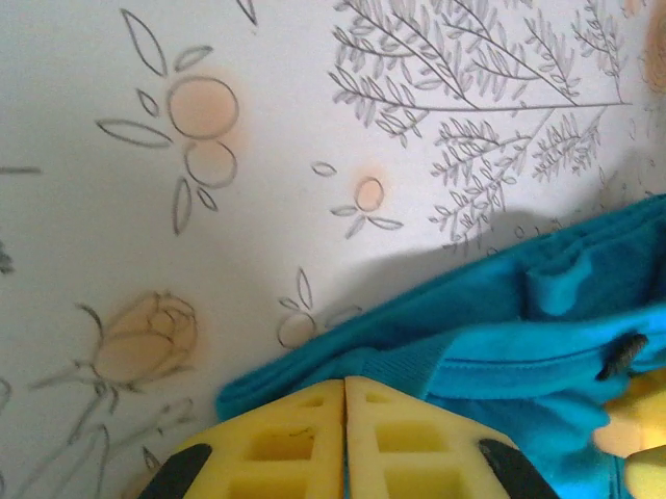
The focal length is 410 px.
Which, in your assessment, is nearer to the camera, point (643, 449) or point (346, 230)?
point (346, 230)

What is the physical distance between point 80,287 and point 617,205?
0.681 feet

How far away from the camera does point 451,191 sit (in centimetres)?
11.6

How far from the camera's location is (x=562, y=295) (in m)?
0.124

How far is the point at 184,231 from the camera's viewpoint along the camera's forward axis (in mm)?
76

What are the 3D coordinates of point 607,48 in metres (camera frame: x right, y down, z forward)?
(0.103, -0.077, 0.152)

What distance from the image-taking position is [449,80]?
10.8 cm

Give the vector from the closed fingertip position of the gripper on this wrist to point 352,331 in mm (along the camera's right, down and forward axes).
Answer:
(2, -14, 6)

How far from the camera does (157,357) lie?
0.077 m

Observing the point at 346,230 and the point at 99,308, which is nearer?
the point at 99,308

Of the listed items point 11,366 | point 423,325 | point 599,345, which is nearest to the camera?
point 11,366

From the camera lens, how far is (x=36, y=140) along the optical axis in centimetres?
6.1

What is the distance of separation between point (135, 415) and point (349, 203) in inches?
2.46

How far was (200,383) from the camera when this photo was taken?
3.27 inches

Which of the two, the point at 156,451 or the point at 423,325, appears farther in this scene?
the point at 423,325

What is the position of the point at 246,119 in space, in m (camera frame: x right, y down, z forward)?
(-0.018, -0.026, 0.079)

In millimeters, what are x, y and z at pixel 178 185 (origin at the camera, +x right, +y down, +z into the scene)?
(-29, -12, 74)

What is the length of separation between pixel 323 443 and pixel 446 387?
0.058 meters

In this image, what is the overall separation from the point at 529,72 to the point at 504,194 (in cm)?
3.9

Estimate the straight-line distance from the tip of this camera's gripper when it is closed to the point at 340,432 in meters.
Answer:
0.026

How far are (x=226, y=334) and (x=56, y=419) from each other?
32mm

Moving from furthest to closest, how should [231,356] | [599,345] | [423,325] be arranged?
1. [599,345]
2. [423,325]
3. [231,356]

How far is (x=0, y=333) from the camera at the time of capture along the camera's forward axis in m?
0.063

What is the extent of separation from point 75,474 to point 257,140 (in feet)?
0.230

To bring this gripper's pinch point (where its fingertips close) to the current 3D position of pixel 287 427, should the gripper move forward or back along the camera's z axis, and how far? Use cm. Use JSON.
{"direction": "back", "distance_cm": 2.2}

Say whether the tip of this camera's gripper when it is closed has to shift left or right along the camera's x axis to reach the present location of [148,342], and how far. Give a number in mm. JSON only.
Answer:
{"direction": "left", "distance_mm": 37}

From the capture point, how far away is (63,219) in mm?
65
